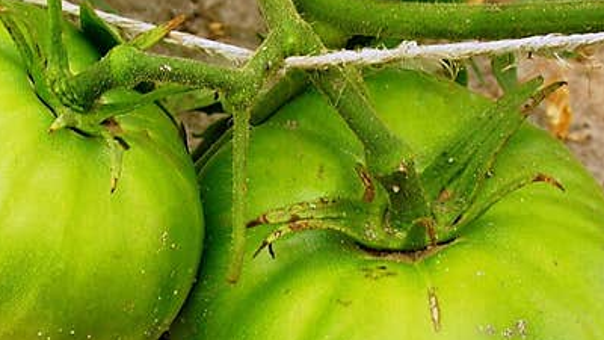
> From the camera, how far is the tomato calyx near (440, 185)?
0.458 m
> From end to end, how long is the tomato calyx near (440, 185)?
0.067 m
